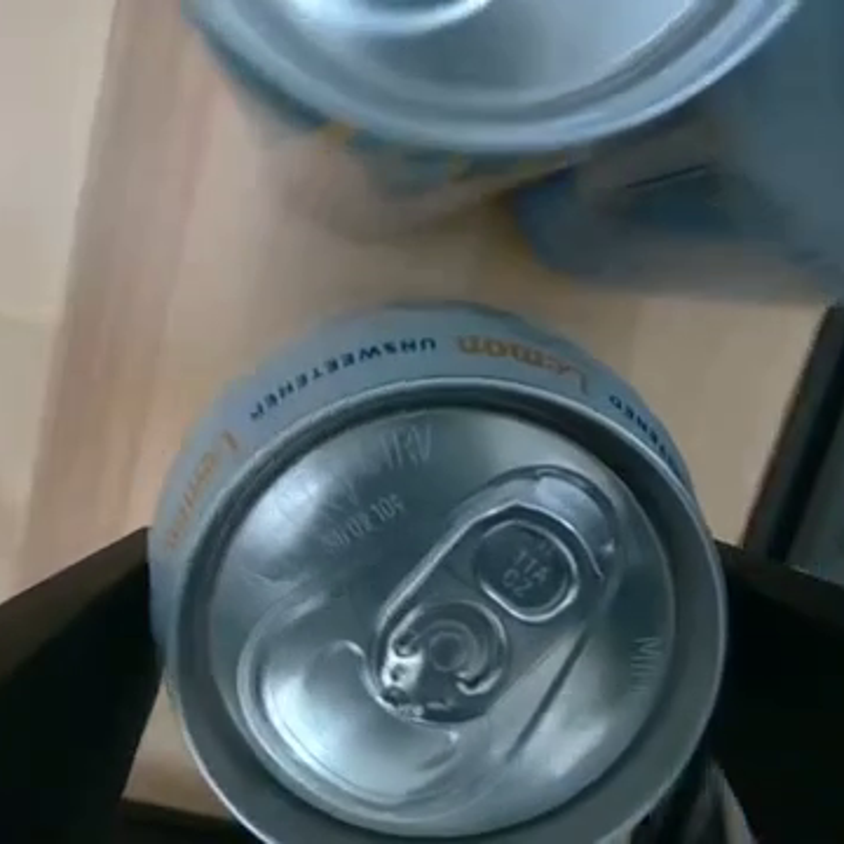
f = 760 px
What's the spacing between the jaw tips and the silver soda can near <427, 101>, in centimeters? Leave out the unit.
7.3
